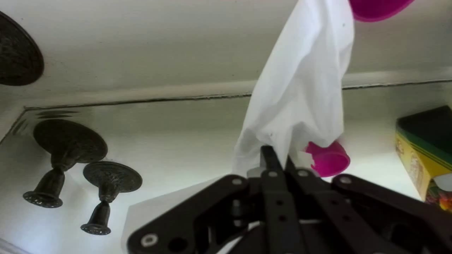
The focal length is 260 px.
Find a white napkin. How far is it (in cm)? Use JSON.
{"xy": [294, 112], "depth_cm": 15.1}
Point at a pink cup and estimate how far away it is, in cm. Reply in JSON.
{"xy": [332, 159], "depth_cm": 33.8}
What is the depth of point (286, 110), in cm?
15.2
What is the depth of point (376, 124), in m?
0.332
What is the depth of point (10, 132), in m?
0.299
